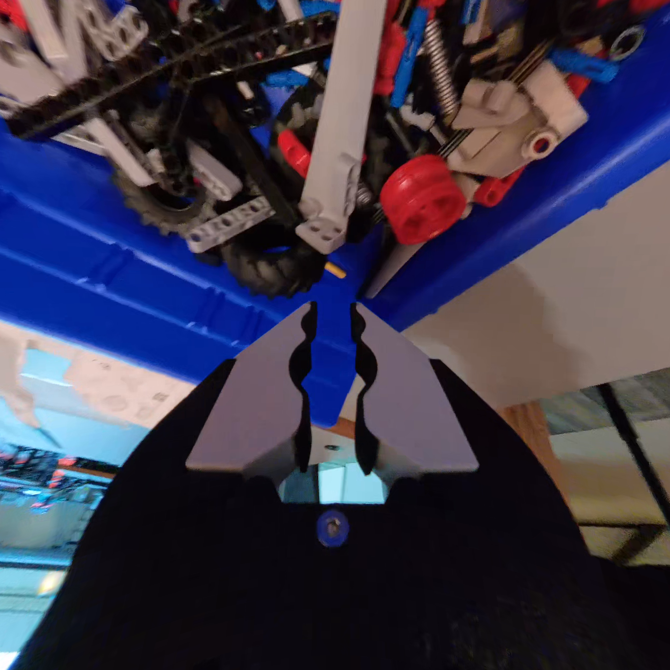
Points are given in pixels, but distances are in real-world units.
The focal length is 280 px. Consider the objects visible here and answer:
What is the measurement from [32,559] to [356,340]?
7129mm

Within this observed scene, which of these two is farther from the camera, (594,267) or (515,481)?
(594,267)

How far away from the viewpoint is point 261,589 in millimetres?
43

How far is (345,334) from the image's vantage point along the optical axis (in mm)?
187

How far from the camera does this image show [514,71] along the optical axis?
9.5 cm

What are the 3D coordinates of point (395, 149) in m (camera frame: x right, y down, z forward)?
(0.025, -0.077, 0.116)

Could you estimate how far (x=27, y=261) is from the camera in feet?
0.383

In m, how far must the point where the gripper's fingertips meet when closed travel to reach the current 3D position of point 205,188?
0.081

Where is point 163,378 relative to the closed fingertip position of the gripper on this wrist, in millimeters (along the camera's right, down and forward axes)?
(-162, 55, 113)

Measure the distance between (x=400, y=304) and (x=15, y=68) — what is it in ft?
0.645

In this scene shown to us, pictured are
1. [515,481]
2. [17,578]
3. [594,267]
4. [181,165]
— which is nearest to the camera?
[515,481]

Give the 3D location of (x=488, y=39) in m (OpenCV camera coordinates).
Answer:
(0.047, -0.092, 0.087)

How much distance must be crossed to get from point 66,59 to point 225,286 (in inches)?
3.93

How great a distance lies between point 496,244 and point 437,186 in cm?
3.4

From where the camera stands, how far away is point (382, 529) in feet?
0.163

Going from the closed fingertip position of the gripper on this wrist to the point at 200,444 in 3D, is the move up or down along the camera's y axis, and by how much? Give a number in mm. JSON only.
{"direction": "down", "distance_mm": 41}

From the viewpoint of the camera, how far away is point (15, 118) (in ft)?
0.328

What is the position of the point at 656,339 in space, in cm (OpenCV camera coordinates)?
(24.4, 0.3, 21.4)

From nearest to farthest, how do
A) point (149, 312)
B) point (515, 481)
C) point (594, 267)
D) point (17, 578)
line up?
point (515, 481) < point (149, 312) < point (594, 267) < point (17, 578)

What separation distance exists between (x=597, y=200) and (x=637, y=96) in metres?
0.029

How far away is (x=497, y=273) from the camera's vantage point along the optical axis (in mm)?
185

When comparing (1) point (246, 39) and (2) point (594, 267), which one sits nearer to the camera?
(1) point (246, 39)

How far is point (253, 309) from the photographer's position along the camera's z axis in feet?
0.539

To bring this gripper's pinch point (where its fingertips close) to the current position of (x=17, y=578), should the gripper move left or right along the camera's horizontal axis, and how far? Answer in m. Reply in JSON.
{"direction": "left", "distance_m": 4.746}

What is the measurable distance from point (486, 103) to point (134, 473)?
152 millimetres

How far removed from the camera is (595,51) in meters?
0.093

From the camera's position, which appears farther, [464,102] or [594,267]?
[594,267]
